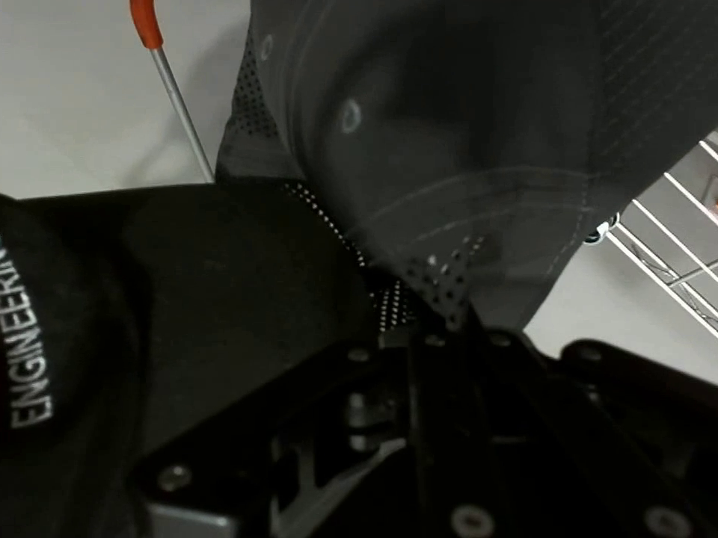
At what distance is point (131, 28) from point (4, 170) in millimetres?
311

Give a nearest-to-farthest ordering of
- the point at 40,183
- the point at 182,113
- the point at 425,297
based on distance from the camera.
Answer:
the point at 425,297 → the point at 182,113 → the point at 40,183

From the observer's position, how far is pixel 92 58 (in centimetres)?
77.8

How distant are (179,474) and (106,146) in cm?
72.6

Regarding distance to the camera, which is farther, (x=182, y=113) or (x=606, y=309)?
(x=606, y=309)

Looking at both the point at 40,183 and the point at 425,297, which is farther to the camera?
the point at 40,183

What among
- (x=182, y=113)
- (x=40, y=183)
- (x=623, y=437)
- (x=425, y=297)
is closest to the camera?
(x=623, y=437)

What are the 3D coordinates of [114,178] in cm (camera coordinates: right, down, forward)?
(-31.4, -11.6, 69.5)

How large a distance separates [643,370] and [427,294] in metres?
0.06

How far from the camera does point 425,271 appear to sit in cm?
15.4

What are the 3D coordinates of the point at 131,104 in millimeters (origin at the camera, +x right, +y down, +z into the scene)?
(-318, -229, 756)

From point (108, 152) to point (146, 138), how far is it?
2.13 inches

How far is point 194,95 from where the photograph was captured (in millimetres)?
790

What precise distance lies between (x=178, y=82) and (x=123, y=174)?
0.18 m

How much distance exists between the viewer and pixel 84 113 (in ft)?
2.40

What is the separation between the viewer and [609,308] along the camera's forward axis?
29.83 inches

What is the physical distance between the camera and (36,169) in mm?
672

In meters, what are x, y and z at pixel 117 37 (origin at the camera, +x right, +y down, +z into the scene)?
(-0.361, -0.346, 0.809)

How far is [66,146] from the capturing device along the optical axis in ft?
2.29

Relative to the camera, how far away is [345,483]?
0.381 feet

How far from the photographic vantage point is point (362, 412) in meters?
0.12

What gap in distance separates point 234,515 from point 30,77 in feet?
2.74

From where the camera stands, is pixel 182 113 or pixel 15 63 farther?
pixel 15 63
